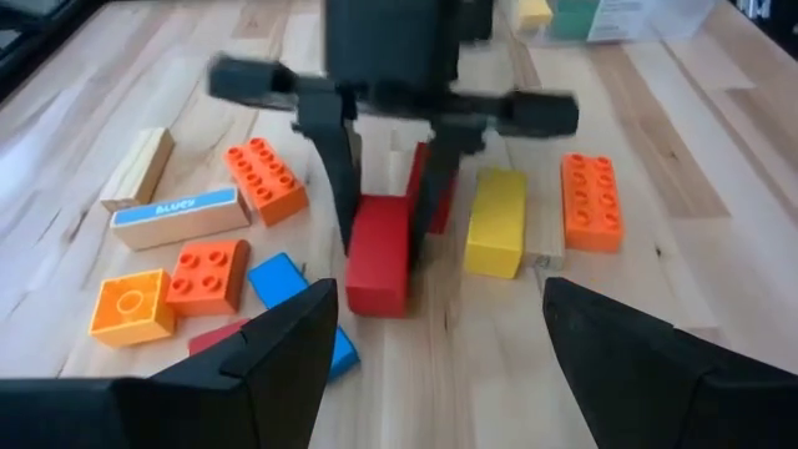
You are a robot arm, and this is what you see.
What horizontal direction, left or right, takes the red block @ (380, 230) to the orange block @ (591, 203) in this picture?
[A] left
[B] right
[B] right

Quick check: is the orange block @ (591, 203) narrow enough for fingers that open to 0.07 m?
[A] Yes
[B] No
[A] Yes

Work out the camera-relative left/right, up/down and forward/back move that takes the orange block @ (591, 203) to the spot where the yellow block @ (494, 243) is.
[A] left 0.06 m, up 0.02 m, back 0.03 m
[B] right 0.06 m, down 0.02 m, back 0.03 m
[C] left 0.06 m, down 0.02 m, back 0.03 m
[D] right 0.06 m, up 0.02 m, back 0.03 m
[C] left 0.06 m, down 0.02 m, back 0.03 m

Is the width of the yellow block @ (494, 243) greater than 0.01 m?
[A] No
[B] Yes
[B] Yes

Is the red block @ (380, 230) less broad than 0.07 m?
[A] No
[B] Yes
[B] Yes

